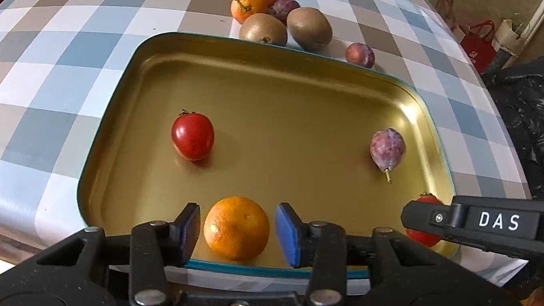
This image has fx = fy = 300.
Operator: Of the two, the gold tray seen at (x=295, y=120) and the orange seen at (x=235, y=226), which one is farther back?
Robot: It's the gold tray.
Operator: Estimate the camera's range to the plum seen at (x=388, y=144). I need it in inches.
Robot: The plum seen at (x=388, y=144) sits about 10 in away.
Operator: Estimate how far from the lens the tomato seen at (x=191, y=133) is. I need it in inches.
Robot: 9 in, roughly.
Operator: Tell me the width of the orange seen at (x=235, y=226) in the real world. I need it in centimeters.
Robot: Just about 4 cm.
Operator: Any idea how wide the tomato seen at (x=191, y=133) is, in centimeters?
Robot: It measures about 3 cm.
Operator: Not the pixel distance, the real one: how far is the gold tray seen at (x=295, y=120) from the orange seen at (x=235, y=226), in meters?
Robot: ~0.13 m
